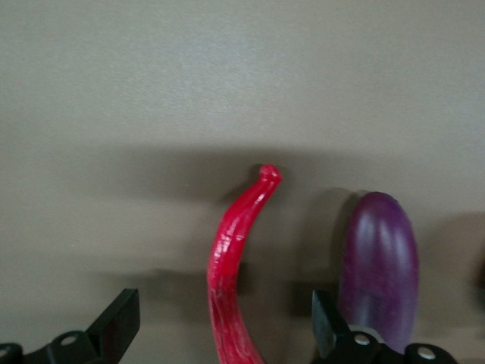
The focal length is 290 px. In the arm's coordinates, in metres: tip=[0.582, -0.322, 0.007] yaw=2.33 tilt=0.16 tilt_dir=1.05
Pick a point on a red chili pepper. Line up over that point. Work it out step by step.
Red chili pepper: at (236, 250)
Where the gripper would land: (226, 296)
Gap right in the image ≈ 0.006 m
Gap up in the image ≈ 0.027 m
Image right, in the arm's axes = (cos(yaw), sin(yaw)) = (cos(2.33), sin(2.33)) = (-0.688, 0.725)
Image up, in the arm's axes = (-sin(yaw), cos(yaw)) = (-0.725, -0.688)
Move = gap right * image right + gap up * image up = 0.006 * (-0.688, 0.725) + 0.027 * (-0.725, -0.688) = (-0.024, -0.014) m
New position = tip + move = (0.582, -0.322) + (-0.024, -0.014) = (0.558, -0.336) m
Length of the move = sqrt((-0.024)^2 + (-0.014)^2) = 0.028 m
Already lined up (within 0.02 m)? 0.028 >= 0.02, so no
